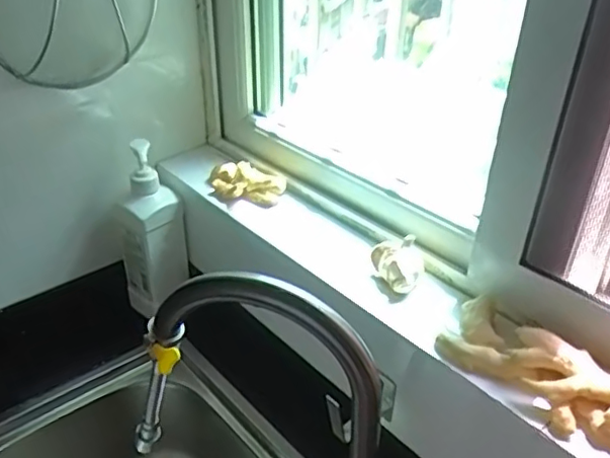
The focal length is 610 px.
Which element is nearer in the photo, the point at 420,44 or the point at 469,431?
the point at 469,431

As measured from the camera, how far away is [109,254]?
3.501ft

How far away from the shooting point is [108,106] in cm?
85.4

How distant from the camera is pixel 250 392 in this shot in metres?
0.872

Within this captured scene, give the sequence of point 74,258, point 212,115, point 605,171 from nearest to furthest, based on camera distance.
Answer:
point 605,171, point 212,115, point 74,258

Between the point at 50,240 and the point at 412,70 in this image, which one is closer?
the point at 50,240

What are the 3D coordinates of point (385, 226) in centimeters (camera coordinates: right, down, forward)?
(9.6, -0.3, 73.8)

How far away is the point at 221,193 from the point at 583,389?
502mm

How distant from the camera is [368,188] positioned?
73.9 centimetres

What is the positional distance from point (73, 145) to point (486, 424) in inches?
25.98

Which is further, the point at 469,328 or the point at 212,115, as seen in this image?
the point at 212,115

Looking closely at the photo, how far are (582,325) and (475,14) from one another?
878 millimetres

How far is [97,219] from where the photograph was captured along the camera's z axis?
0.996m

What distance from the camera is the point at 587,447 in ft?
1.628

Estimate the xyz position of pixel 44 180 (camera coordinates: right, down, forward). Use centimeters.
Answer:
(-39.4, -7.3, 89.1)

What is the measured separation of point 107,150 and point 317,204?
34.9 cm

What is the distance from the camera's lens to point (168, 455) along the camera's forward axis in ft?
3.042

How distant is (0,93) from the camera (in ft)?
2.385

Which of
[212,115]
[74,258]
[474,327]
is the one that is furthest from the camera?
[74,258]

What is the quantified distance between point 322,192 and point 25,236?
20.11 inches

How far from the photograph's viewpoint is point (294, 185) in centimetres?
83.3

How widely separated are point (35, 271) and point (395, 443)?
0.694 m

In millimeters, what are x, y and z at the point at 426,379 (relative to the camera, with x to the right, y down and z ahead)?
(135, 168, 683)
